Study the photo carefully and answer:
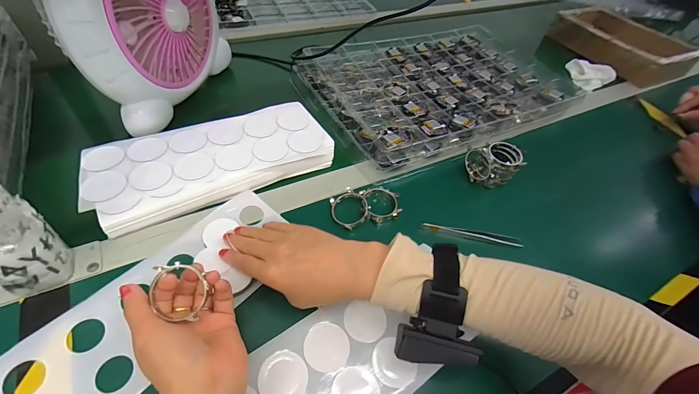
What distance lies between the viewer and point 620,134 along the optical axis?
2.169 ft

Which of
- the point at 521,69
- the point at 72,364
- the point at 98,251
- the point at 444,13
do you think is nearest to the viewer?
the point at 72,364

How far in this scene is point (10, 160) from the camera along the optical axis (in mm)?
361

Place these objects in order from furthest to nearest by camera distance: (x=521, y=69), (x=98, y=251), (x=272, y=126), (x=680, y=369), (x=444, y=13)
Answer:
(x=444, y=13)
(x=521, y=69)
(x=272, y=126)
(x=98, y=251)
(x=680, y=369)

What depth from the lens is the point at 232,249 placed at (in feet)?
1.117

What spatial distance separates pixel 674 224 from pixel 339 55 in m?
0.619

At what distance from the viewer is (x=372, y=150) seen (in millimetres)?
449

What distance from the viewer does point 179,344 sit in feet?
0.738

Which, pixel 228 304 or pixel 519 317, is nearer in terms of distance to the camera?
pixel 519 317

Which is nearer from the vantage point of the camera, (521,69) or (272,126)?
(272,126)

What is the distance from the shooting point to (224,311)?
0.939 ft

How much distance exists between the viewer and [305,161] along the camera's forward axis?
0.430m

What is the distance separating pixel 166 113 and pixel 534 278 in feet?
1.633

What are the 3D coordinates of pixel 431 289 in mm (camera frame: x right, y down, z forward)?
(66, 74, 259)

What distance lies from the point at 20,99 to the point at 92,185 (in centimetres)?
21.9

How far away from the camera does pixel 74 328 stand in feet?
0.955

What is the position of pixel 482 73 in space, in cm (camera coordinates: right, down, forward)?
(25.8, -23.9, 62.4)

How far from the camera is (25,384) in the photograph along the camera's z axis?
0.859 ft

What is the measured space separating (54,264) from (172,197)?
0.381 feet

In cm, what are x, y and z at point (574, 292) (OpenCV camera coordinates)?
(16.7, 7.1, 24.0)

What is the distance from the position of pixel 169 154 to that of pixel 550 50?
3.006 ft

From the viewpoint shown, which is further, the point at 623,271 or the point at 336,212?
the point at 623,271

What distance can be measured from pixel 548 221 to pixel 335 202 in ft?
1.570
